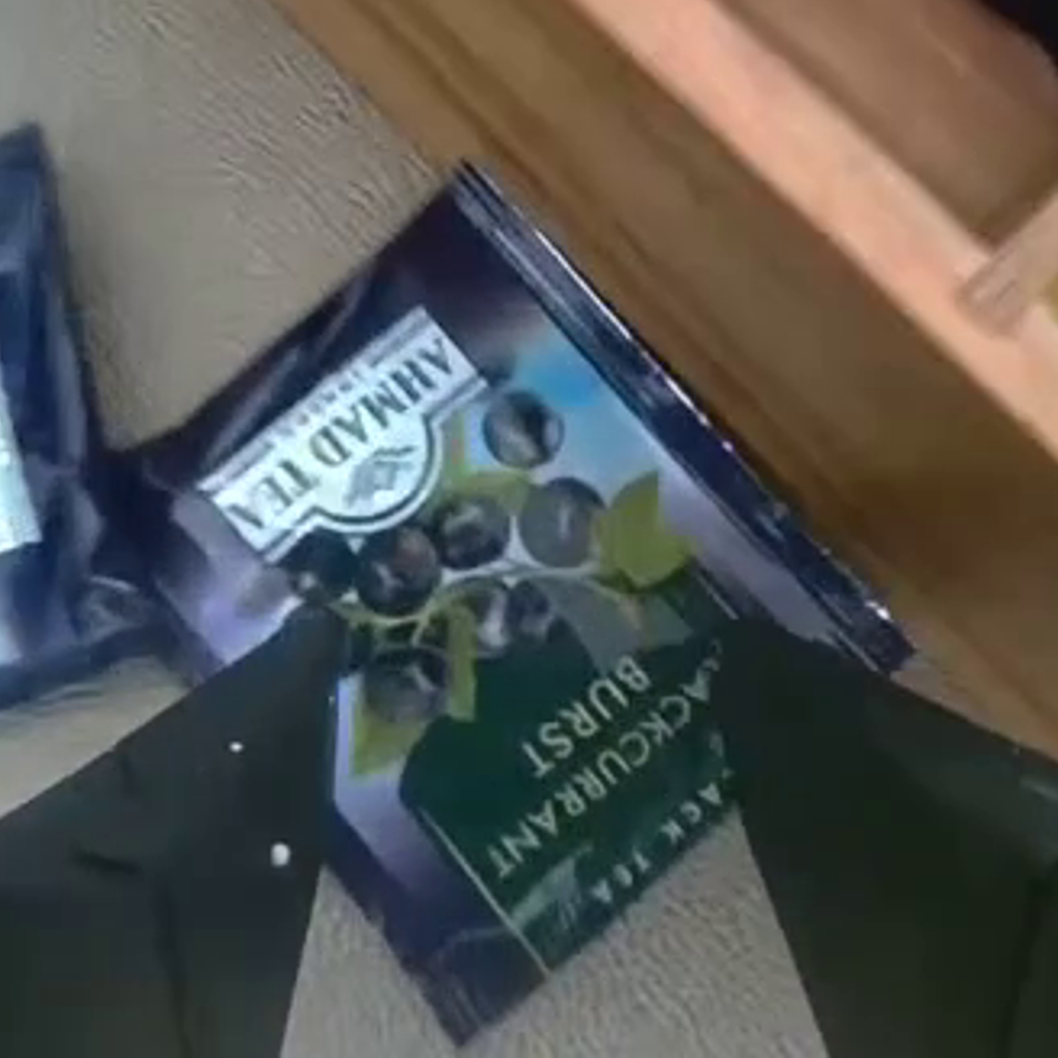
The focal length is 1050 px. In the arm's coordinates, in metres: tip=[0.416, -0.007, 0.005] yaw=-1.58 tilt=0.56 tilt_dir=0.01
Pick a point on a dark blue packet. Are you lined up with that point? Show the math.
Dark blue packet: at (514, 656)
Where the gripper would land: (545, 660)
Offset right in the picture ≈ -0.003 m
Offset up in the picture ≈ 0.000 m
Picture right, in the arm's axes = (cos(yaw), sin(yaw)) = (cos(-1.58), sin(-1.58)) = (-0.009, -1.000)
Picture up, in the arm's axes = (-sin(yaw), cos(yaw)) = (1.000, -0.009)
Move = offset right · picture right + offset up · picture up = -0.003 · (-0.009, -1.000) + 0.000 · (1.000, -0.009) = (0.000, 0.003) m
Target = tip + move = (0.416, -0.007) + (0.000, 0.003) = (0.416, -0.004) m
Length of the move = √(0.000² + 0.003²) = 0.003 m
Lined up (within 0.02 m)? 0.003 < 0.02, so yes
